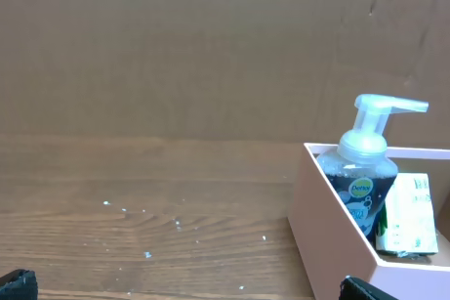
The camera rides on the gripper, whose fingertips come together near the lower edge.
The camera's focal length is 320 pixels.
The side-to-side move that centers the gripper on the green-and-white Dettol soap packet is 235 millimetres to the right.
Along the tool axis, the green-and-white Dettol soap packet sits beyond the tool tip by 205 millimetres.
